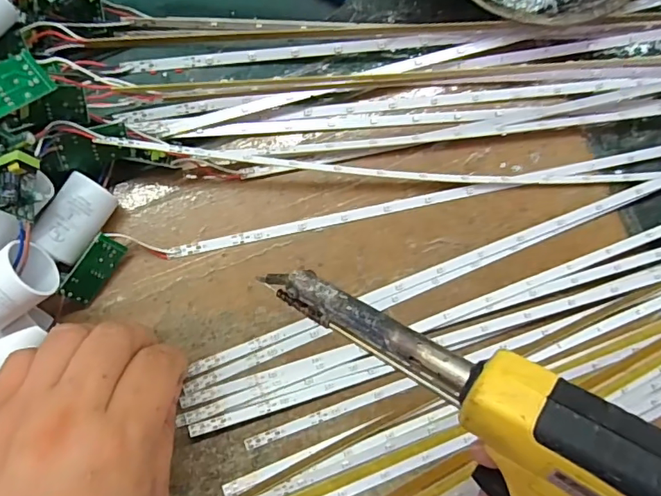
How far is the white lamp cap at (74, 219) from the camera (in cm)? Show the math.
Endpoints: (99, 184), (49, 255)
Real size ~ 4.6 cm
Size in the image = sqrt((99 - 49)**2 + (255 - 184)**2) = 87 px
Focal length ~ 510 px
Distance from the camera = focal length * real size / size in the image = 510 * 4.6 / 87 = 27.0 cm
